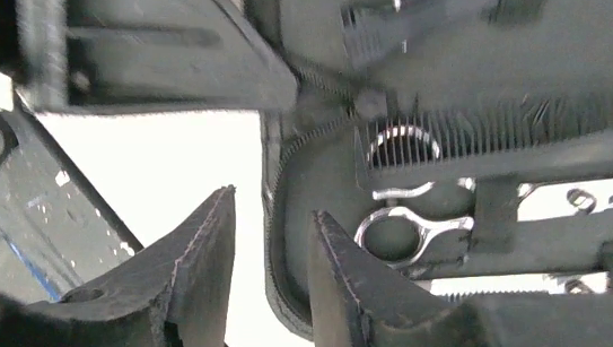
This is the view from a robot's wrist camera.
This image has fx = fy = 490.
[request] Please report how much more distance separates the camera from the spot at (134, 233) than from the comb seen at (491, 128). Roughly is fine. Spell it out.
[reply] sixty-one millimetres
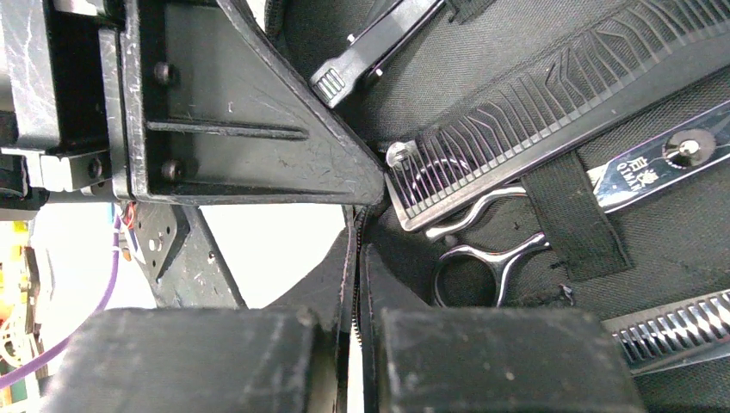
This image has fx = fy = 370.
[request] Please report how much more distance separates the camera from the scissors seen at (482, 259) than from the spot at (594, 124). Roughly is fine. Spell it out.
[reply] twenty-five millimetres
